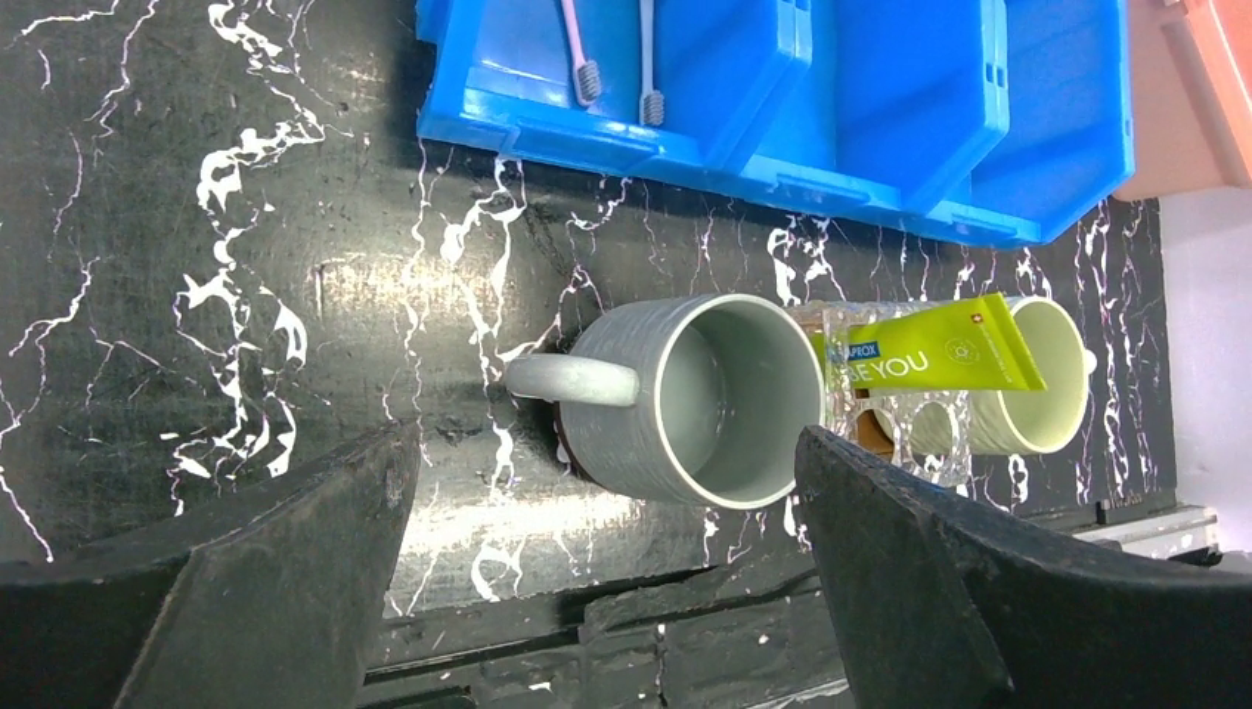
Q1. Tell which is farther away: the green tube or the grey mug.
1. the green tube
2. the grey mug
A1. 2

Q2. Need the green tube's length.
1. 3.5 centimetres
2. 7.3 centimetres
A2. 2

